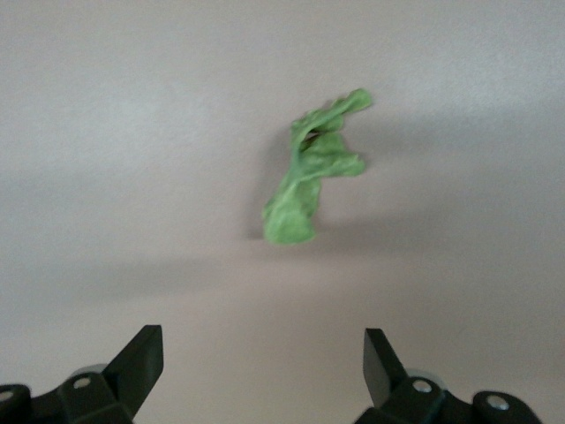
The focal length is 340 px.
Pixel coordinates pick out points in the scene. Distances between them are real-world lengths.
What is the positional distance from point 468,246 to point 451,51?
0.561 feet

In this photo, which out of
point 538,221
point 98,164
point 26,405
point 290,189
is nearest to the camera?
point 26,405

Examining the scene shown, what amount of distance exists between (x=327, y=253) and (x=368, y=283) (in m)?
0.05

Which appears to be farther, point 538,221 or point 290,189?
point 538,221

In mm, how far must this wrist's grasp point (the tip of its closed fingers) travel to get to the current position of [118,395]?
68

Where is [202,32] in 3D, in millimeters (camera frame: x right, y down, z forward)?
(-65, -145, 269)

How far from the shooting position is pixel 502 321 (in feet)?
1.11

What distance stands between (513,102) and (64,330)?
1.509 ft

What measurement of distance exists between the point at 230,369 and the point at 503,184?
1.029ft

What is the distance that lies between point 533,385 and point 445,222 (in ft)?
0.70

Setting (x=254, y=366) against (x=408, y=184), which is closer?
(x=408, y=184)

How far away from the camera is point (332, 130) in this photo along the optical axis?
0.920 ft

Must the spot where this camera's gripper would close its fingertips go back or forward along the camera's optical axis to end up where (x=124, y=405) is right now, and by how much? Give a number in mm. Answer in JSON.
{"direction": "back", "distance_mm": 46}

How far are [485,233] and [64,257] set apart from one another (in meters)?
0.39

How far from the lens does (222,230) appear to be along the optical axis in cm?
30.9

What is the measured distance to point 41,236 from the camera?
1.004 ft

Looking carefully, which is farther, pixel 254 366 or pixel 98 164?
pixel 254 366

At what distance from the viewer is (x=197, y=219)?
306 millimetres

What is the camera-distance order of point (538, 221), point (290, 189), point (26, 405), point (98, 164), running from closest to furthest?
point (26, 405) < point (290, 189) < point (98, 164) < point (538, 221)

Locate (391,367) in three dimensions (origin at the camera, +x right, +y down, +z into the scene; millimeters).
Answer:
(37, 53, 117)

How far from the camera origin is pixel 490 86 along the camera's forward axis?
28.4 cm

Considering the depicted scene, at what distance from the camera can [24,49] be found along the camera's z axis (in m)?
0.27

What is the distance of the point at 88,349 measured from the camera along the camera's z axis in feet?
1.10

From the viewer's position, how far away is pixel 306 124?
0.27 meters

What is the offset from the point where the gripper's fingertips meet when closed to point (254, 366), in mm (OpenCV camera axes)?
(-21, 89, 180)

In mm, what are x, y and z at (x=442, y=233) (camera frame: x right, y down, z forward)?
(145, 16, 314)

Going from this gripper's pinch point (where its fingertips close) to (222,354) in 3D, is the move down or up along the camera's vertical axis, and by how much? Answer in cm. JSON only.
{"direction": "down", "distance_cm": 7.6}
